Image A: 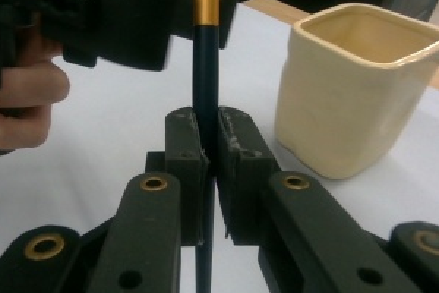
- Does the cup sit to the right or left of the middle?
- right
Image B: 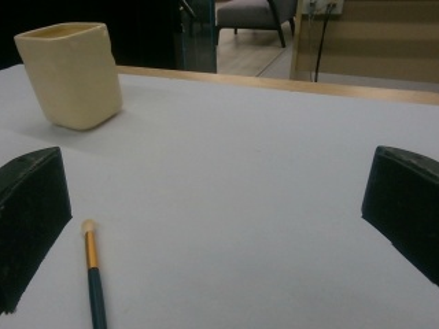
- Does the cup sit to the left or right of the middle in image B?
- left
